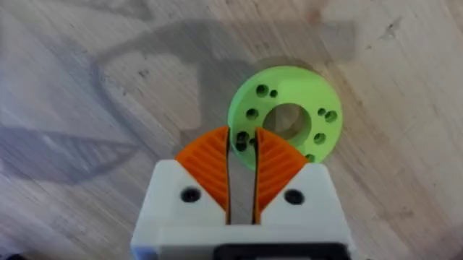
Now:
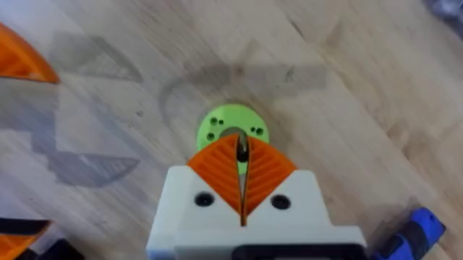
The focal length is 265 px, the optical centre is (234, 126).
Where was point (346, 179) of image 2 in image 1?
[432, 190]
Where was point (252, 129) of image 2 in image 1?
[320, 111]
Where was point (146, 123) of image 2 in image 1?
[153, 89]
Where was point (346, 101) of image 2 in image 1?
out of view
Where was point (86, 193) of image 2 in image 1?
[53, 192]
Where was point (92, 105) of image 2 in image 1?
[63, 51]
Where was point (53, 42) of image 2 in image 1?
out of view
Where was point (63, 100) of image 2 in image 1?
[9, 38]
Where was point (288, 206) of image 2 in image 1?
on the gripper
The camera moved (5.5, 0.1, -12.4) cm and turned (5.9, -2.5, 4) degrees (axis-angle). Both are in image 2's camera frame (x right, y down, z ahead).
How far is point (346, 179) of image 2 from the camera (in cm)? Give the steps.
Match in image 1: (432, 190)
Lens distortion: small
Without the rotation = (432, 190) rotated by (-5.9, 2.5, -4) degrees = (462, 207)
Parallax in x = 462 - 346 = 116 px
Pixels from centre = 462 - 234 = 228 px
Depth = (focal length · move right - pixels from centre · move ahead) / parallax = (265 · 5.5 - 228 · (-12.4)) / 116 = (1457.5 - (-2827.2)) / 116 = 4284.7 / 116 = 36.9 cm
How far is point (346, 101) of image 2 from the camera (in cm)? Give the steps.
Match in image 1: out of view, so can't triangulate
Depth by eye ≈ 34.0 cm
